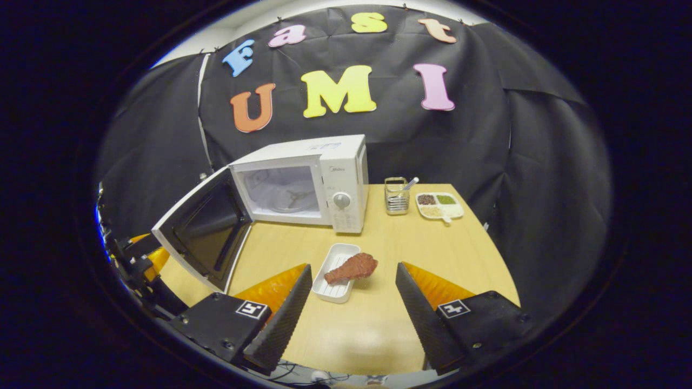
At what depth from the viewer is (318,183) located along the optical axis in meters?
0.437

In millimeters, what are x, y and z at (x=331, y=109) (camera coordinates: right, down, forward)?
(-87, -499, 748)

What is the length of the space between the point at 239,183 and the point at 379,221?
1.579 ft

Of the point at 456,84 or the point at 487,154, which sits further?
the point at 487,154

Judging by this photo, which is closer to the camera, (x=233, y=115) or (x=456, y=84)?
(x=456, y=84)

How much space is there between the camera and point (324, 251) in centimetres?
43.9

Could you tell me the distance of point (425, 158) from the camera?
2.508 ft

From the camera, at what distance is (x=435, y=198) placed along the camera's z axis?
1.962 ft

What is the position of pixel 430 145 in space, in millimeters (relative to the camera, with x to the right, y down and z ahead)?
(389, -293, 727)

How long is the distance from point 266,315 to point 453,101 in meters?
0.955

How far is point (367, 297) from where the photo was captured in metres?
0.302

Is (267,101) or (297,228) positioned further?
(267,101)

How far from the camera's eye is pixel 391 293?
305mm

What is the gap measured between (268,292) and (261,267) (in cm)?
37.5

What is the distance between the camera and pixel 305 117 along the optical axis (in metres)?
0.778

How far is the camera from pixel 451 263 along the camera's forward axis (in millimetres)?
343

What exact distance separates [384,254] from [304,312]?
0.821 ft

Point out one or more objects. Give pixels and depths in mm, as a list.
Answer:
- white rectangular tray (334,290): 307 mm
